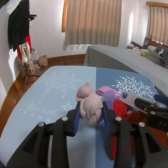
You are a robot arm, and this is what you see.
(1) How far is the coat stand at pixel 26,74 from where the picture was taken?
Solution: Roughly 111.9 cm.
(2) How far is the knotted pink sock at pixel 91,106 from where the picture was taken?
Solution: Roughly 9.9 cm.
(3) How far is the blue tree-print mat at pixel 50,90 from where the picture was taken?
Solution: Roughly 26.9 cm.
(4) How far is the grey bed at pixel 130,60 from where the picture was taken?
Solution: Roughly 79.2 cm.
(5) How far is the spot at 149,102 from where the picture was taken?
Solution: Roughly 9.8 cm.
